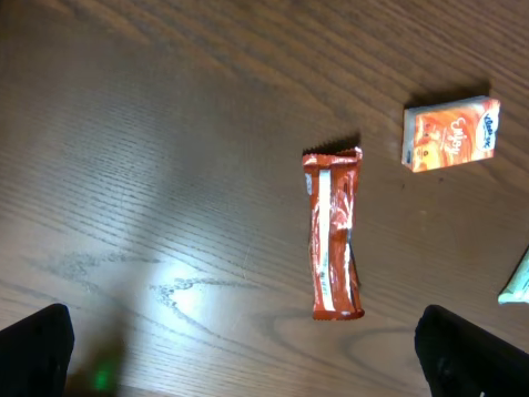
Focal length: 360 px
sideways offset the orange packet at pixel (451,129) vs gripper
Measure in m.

0.173 metres to the right.

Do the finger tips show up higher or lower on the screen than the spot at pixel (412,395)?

Higher.

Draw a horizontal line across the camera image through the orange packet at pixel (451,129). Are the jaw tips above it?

No.

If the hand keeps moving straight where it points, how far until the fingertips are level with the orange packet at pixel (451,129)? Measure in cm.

22.1 centimetres.

